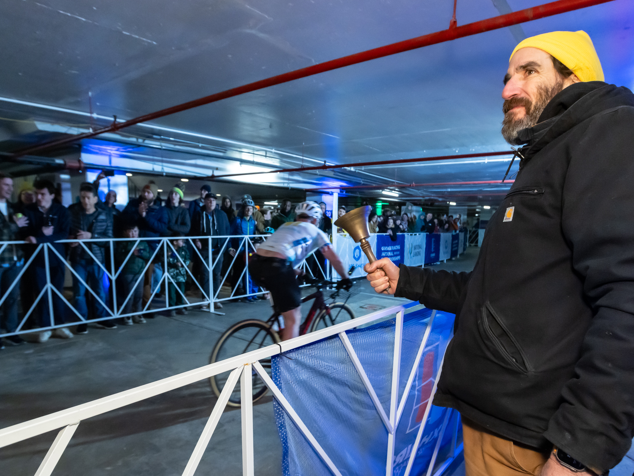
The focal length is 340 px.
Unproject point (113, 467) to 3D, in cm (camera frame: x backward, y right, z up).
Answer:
(-241, -145, -163)

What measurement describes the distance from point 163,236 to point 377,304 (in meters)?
4.38

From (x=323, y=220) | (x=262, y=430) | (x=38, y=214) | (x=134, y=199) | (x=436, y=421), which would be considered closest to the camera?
(x=436, y=421)

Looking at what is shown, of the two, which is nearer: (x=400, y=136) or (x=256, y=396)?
(x=256, y=396)

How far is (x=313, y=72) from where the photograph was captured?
10.5ft

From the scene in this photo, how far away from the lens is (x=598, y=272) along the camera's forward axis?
76 centimetres

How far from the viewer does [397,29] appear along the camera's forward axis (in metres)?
2.95

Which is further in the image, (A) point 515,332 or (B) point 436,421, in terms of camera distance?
(B) point 436,421

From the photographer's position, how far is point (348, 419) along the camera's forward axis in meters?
1.62

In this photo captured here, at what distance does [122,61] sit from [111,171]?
18.8ft

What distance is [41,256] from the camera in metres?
4.87

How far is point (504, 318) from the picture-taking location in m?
0.96

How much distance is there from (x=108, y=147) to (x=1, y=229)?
4035mm

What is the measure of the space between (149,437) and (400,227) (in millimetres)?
11738

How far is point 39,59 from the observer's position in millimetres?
3534

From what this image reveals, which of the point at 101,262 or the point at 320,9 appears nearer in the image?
the point at 320,9

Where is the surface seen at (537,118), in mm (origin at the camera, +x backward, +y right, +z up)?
(-1083, 685, 371)

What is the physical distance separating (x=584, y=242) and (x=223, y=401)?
3.57ft

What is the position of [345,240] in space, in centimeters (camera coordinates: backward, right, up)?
(-919, 75, -6)

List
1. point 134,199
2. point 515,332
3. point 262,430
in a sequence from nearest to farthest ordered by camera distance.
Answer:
1. point 515,332
2. point 262,430
3. point 134,199

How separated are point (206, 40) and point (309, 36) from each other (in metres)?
0.95

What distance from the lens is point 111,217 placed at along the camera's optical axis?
5.72m

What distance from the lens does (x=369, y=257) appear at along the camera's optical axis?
5.39 feet
